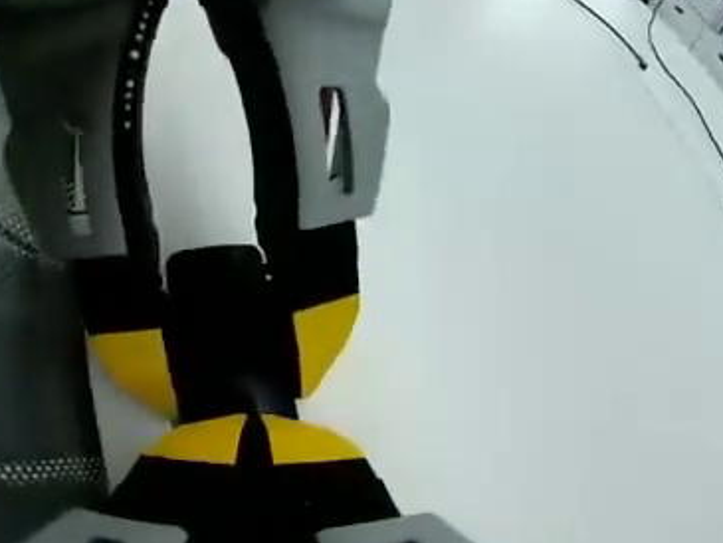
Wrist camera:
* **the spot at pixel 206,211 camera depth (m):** 0.17
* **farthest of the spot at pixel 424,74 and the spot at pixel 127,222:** spot at pixel 424,74
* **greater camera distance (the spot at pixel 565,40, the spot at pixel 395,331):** spot at pixel 565,40
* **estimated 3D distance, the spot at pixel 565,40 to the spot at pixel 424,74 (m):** 0.24
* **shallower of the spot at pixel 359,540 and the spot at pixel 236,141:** spot at pixel 359,540
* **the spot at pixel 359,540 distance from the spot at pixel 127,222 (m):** 0.08
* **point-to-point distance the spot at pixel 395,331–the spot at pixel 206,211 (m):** 0.10
